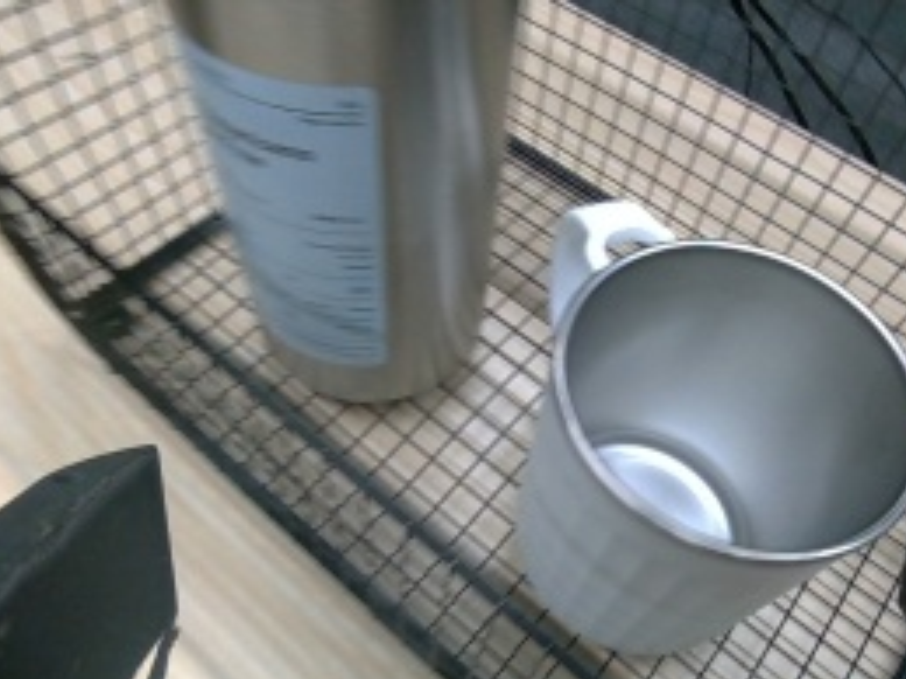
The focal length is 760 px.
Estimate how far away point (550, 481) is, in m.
0.186
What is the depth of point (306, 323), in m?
0.245
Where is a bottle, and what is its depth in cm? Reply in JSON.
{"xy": [351, 89], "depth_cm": 16.5}
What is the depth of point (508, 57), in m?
0.188
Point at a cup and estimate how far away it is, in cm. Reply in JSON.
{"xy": [729, 449], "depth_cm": 25.9}
